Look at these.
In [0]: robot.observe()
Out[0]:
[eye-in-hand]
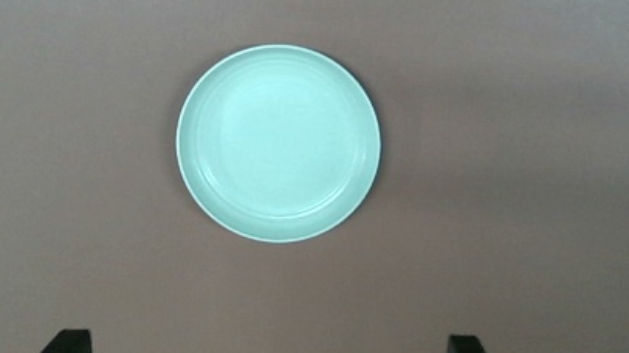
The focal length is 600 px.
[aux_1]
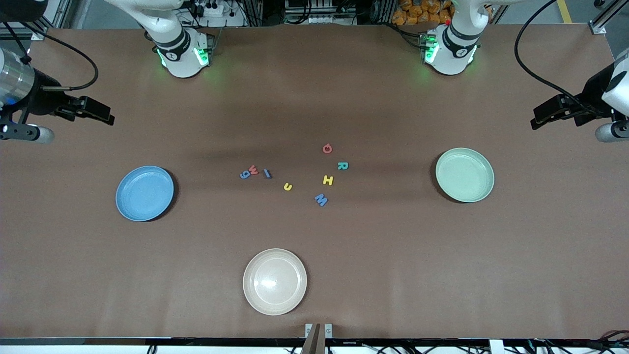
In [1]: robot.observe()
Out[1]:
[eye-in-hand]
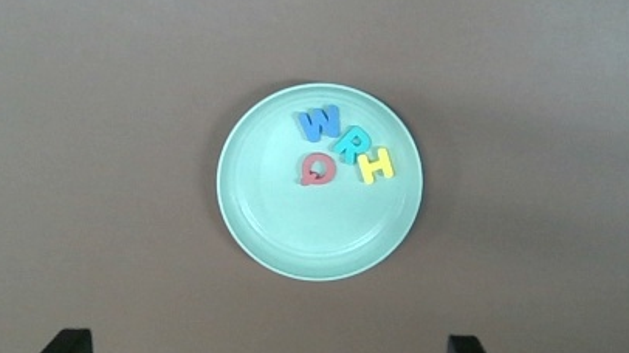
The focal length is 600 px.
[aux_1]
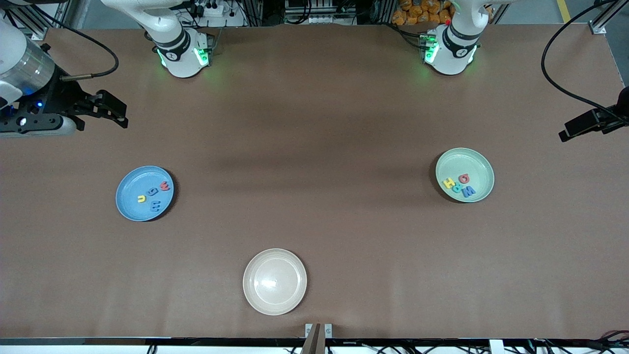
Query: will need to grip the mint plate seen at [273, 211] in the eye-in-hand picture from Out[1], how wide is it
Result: Approx. 20.0cm.
